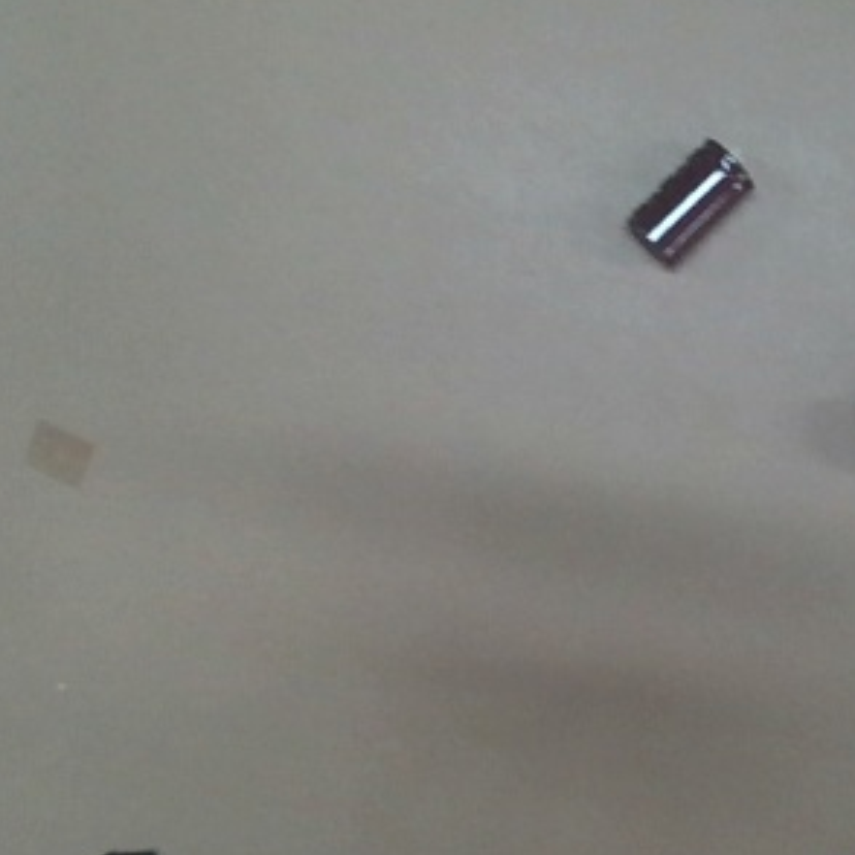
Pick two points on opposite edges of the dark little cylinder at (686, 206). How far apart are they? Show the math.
True span ≈ 5.4 cm
Edge pixels: (646, 247), (736, 157)
Span in pixels = √((736 − 646)² + (247 − 157)²) = 127 px
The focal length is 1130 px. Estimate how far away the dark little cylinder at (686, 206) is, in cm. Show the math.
Distance = focal length × true span / span in pixels = 1130 × 5.4 / 127 = 48.0 cm
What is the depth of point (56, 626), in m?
0.55
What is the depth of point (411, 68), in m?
0.50
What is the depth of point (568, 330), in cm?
51.6
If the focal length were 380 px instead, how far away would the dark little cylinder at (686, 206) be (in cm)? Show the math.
Distance = focal length × true span / span in pixels = 380 × 5.4 / 127 = 16.2 cm
